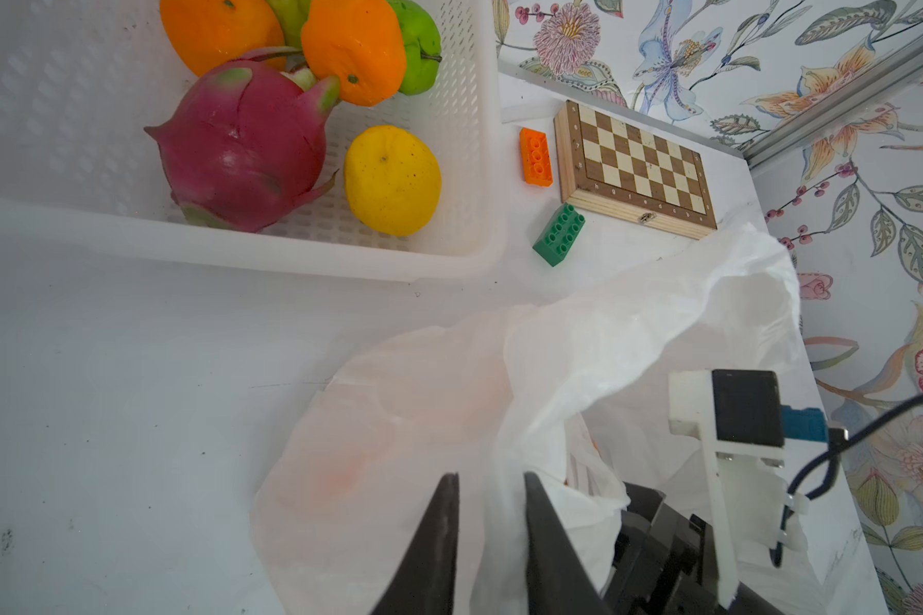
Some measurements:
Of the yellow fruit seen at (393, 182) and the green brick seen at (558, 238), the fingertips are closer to the yellow fruit.
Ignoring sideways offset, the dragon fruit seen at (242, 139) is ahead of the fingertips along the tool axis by 16 cm.
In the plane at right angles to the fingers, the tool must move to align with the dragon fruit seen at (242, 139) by 14 cm left and 7 cm up.
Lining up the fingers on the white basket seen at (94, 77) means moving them 29 cm left and 11 cm up.
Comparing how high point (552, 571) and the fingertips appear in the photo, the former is lower.
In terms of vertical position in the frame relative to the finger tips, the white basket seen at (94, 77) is further up.
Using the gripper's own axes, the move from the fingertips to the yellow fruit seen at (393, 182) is 7 cm left, 5 cm up and 19 cm forward.
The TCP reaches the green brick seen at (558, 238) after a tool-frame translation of 8 cm right, 3 cm down and 30 cm forward.
